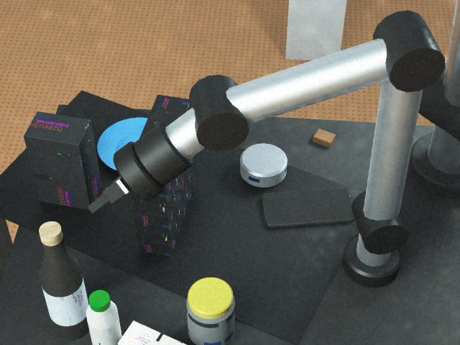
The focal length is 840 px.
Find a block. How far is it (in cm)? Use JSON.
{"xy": [324, 138], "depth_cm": 157.8}
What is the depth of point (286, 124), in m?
1.623
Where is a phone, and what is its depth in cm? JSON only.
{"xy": [307, 207], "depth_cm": 146.6}
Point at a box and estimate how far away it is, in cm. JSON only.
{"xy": [63, 159], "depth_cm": 138.8}
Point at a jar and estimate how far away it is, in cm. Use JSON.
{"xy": [210, 312], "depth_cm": 121.3}
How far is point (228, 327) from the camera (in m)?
1.251
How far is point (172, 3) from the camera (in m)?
3.246
